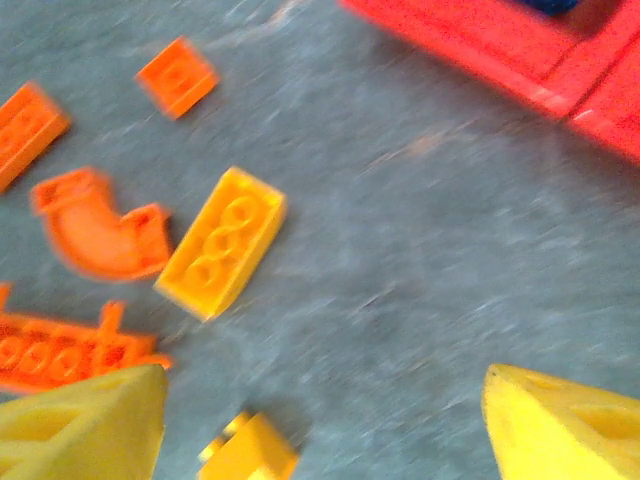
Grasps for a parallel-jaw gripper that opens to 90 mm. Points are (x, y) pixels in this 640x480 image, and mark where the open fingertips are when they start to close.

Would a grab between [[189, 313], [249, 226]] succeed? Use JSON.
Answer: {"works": false, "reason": "finger_hits_object"}

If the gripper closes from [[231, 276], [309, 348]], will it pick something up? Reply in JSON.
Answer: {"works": false, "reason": "finger_hits_object"}

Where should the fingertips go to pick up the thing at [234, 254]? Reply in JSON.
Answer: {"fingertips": [[190, 220], [278, 275]]}

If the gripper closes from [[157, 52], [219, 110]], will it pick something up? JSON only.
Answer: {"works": true}

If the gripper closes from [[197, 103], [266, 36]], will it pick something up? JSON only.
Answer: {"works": false, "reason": "finger_hits_object"}

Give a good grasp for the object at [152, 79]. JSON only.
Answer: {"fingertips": [[146, 115], [219, 53]]}

